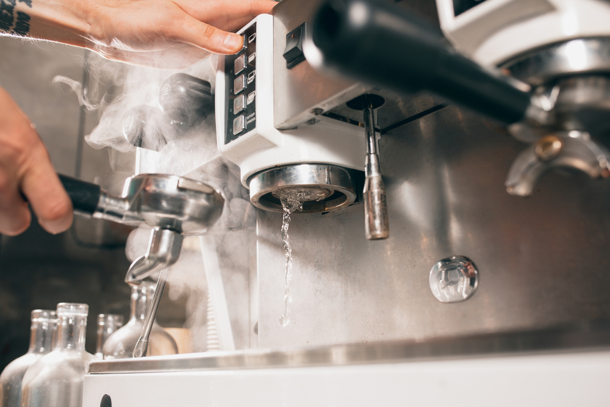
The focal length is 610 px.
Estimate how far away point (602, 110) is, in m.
0.31
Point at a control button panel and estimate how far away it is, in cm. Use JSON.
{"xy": [241, 88], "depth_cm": 50.2}
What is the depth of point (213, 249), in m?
0.68
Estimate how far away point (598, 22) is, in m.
0.31
